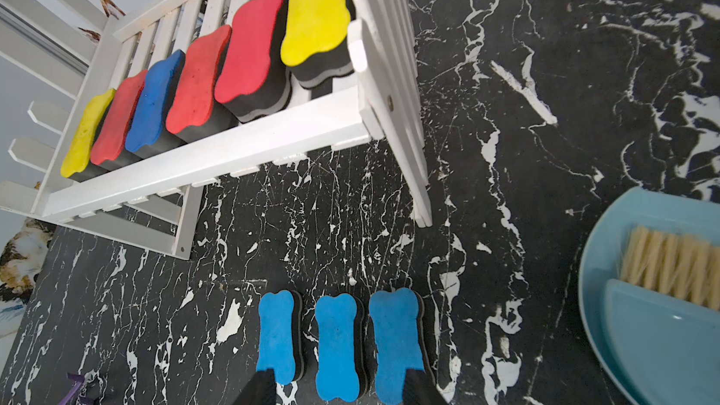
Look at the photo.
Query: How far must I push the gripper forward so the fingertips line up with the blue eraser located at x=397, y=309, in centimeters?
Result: About 10.1 centimeters along the axis.
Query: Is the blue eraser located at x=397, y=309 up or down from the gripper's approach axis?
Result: You'd move down.
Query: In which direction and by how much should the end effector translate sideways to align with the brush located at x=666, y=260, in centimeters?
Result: For the brush located at x=666, y=260: 18.6 centimeters right.
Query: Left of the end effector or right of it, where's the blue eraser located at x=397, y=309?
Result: From what I can see, right.
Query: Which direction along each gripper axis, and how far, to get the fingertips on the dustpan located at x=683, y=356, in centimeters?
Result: Shift 17.4 centimeters right, 3.7 centimeters down and 4.2 centimeters forward.
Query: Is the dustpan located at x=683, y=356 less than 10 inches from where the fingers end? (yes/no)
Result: Yes
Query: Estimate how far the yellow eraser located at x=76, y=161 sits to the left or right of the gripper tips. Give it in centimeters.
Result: Around 19.6 centimeters left.
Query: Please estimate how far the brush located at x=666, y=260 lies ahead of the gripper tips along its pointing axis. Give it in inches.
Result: About 3.1 inches, forward only.
